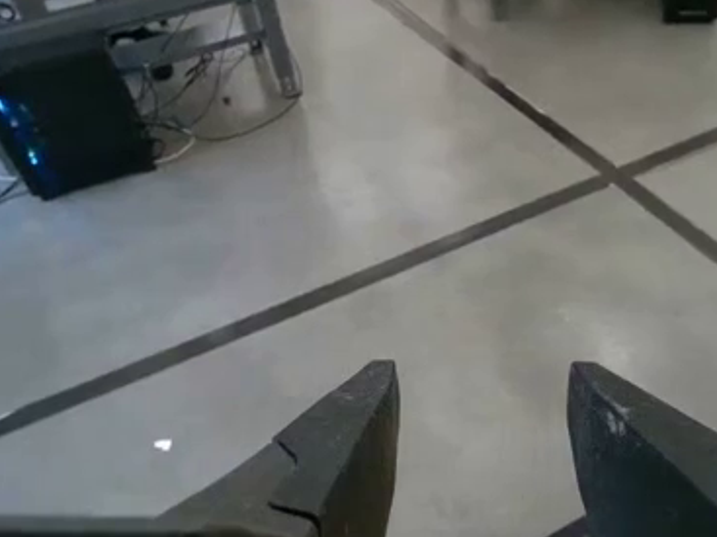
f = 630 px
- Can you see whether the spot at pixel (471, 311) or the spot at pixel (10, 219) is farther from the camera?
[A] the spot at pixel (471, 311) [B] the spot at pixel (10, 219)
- [B]
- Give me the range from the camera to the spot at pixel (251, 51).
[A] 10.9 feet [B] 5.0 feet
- [A]
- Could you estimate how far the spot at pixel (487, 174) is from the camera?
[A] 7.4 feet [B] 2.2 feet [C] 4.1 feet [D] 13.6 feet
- [A]
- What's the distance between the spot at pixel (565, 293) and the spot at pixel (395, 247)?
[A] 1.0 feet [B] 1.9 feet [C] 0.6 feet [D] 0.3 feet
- [B]
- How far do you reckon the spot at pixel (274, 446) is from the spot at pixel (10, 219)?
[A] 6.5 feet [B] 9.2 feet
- [B]
